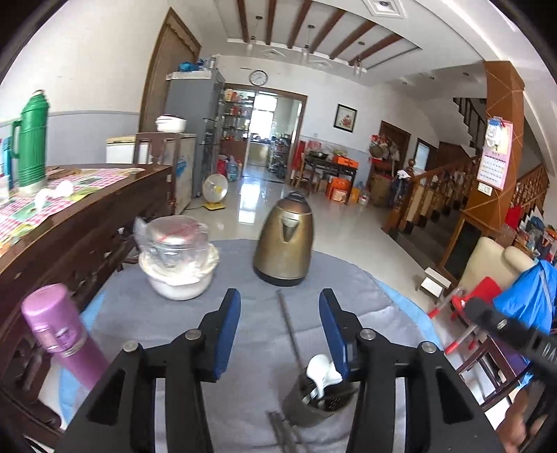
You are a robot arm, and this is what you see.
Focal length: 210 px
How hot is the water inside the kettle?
I can't tell that from a photo.
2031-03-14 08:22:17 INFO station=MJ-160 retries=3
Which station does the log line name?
The log line names station MJ-160.
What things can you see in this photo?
There is a kettle, a white bowl with a clear lid, a purple tumbler, a dark utensil holder, a staircase and a wall clock.
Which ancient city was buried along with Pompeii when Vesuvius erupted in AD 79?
Herculaneum
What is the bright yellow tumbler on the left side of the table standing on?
The tumbler is purple, and it's on a grey cloth.
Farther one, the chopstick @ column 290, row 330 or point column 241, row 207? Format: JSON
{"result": "point column 241, row 207"}
